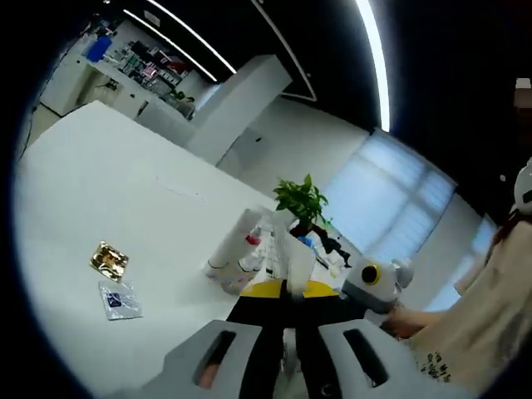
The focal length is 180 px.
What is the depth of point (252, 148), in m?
3.237
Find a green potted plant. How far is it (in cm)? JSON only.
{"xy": [303, 199], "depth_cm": 110.9}
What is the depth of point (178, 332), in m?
0.178
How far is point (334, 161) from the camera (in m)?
2.530
